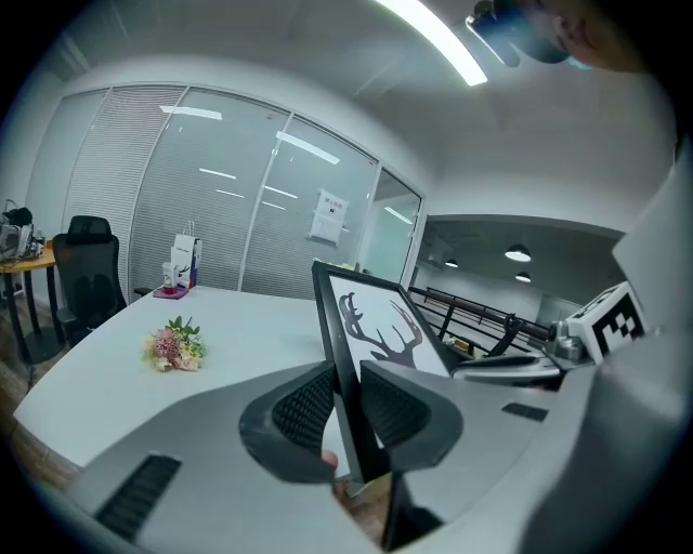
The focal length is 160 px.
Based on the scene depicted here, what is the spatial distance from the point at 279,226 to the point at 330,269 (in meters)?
1.422

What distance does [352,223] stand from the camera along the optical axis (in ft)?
5.698

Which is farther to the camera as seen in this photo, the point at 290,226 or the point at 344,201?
the point at 344,201

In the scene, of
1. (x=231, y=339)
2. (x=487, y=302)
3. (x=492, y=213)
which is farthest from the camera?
(x=487, y=302)

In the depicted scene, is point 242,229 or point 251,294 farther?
point 242,229

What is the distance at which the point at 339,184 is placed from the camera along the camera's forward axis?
156.5cm

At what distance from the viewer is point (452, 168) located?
2.061 m

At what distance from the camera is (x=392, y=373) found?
0.282 feet

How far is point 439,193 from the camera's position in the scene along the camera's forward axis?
219.3cm

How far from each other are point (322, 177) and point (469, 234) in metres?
4.565

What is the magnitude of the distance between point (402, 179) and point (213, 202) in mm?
2147

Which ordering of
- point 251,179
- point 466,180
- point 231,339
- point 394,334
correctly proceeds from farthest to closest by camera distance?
point 466,180 → point 251,179 → point 231,339 → point 394,334

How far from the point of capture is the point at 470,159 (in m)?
1.801

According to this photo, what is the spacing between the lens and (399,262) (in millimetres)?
2278

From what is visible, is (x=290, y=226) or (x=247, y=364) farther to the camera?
(x=290, y=226)

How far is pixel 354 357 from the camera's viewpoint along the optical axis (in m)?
0.122

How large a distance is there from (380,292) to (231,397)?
17.8 cm

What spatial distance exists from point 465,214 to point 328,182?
5.877 ft

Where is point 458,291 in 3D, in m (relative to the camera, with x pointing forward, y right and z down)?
(4.989, 3.882, 0.467)

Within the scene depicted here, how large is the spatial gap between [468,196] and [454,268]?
4200mm

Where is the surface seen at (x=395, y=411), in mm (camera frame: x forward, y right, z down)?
(66, 25, 67)

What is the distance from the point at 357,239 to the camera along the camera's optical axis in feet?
5.956

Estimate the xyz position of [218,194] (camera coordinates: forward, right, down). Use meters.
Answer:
(1.066, -1.067, -0.702)
